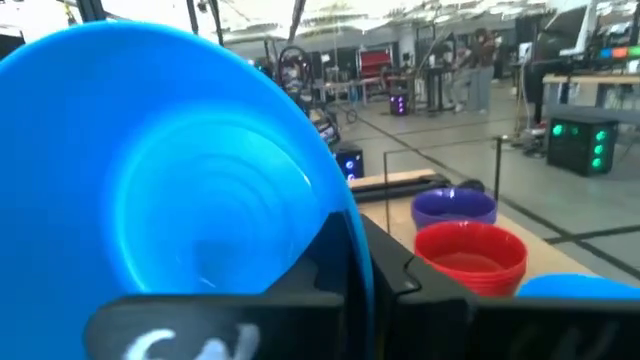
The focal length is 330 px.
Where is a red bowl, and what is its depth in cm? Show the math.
Position in the image: (472, 250)
Edges: (428, 226), (521, 278)
Apparent size = sqrt((521 - 428)^2 + (278 - 226)^2) = 107 px
Real size ≈ 13.1 cm
Depth = focal length * real size / apparent size = 330 * 13.1 / 107 = 40.4 cm
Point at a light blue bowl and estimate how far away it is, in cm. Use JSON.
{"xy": [556, 285], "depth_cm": 32.8}
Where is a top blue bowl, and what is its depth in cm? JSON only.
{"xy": [174, 188], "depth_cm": 15.1}
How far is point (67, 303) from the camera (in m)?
0.142
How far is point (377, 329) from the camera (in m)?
0.076
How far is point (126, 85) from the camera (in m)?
0.121
